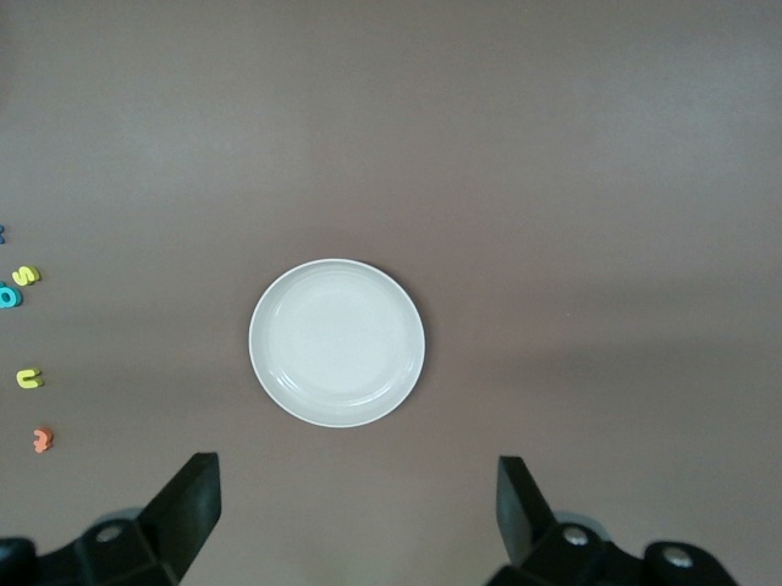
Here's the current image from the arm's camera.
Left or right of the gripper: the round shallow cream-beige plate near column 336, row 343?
left
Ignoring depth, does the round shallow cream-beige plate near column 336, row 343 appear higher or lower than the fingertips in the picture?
higher
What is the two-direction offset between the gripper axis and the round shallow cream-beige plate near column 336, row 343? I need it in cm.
left 5 / down 4
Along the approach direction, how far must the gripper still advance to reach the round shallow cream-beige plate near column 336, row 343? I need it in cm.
39
